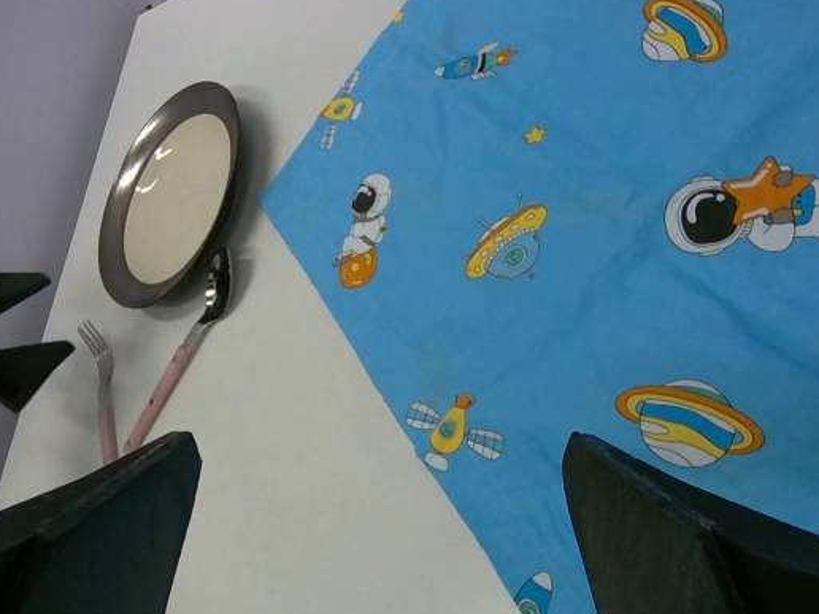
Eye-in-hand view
Looking down the gripper's axis, how far ahead of the tips is the blue astronaut-print cloth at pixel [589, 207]? I need it in cm. Return JSON.
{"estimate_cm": 19.6}
Left of the end effector or right of it, where's the blue astronaut-print cloth? Return JSON.
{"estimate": "right"}
